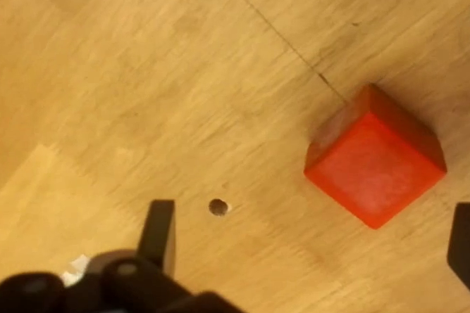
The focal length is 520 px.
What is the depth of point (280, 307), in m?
0.269
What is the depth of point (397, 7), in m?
0.188
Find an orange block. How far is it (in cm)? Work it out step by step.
Position in the image: (376, 165)
Opposite edges: (327, 121), (420, 194)
Apparent size = √((420 − 327)² + (194 − 121)²) = 118 px
Real size ≈ 4.5 cm
Depth = focal length × real size ÷ apparent size = 520 × 4.5 ÷ 118 = 19.8 cm
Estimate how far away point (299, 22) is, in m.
0.200
